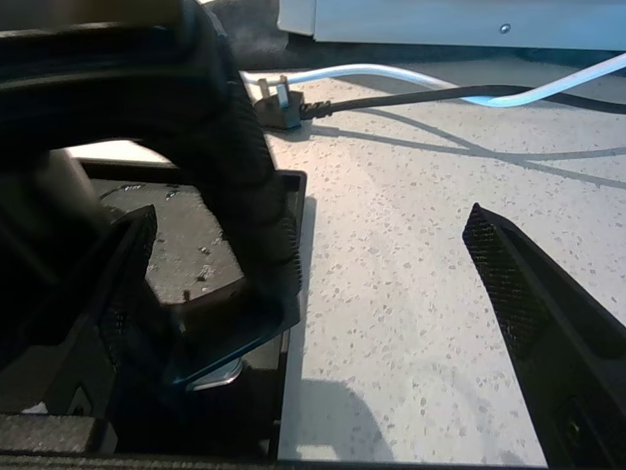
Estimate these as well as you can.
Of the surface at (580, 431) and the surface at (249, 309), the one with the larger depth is the surface at (249, 309).
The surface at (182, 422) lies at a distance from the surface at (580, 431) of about 17 cm.
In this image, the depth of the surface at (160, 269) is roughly 25 cm.
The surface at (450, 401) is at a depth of 22 cm.
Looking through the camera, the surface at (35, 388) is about 6 cm away.
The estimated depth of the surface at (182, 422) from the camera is 20 cm.
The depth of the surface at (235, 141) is 9 cm.
